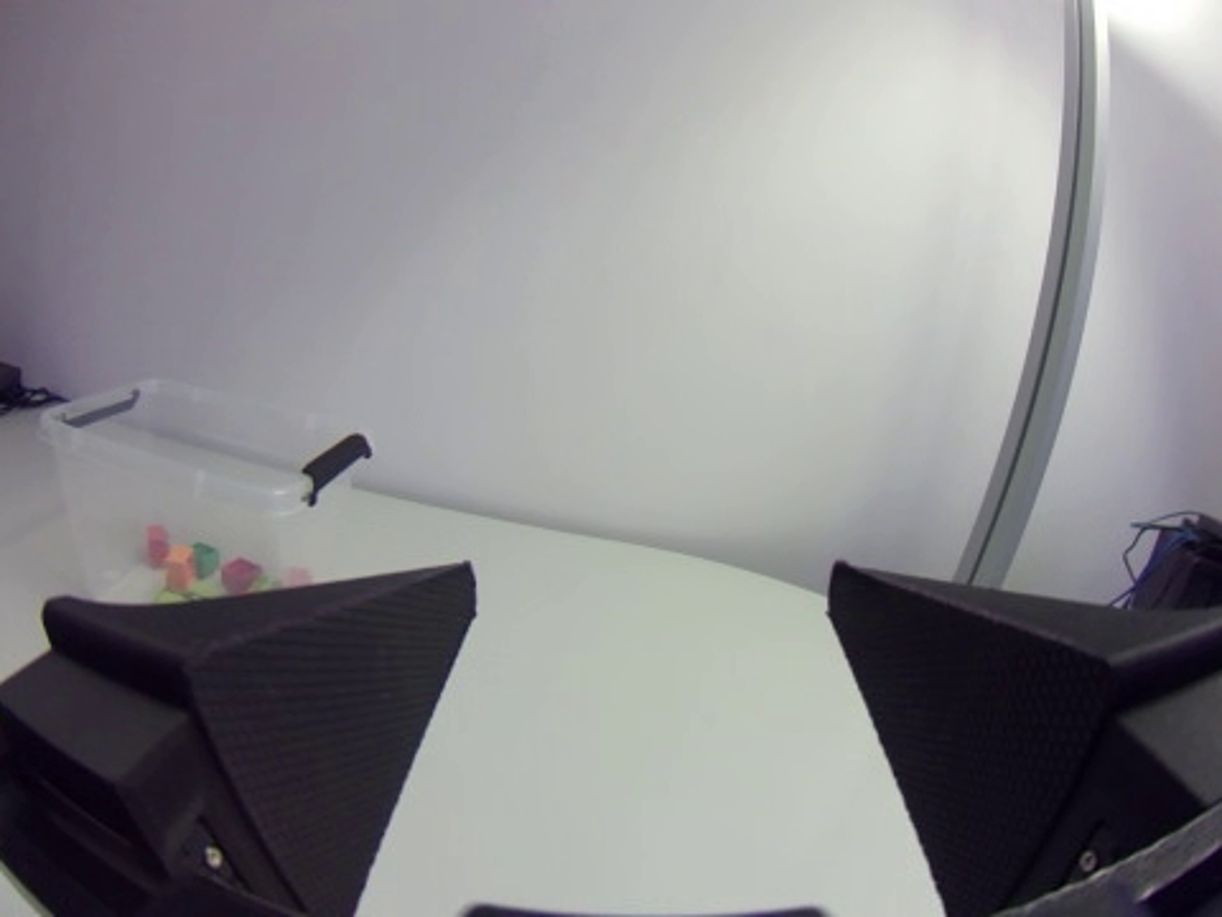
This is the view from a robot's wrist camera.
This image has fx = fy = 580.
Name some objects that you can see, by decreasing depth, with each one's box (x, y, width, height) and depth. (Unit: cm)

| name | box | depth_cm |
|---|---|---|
| colorful small block | [219, 558, 43, 36] | 31.3 |
| colorful small block | [163, 545, 33, 49] | 30.3 |

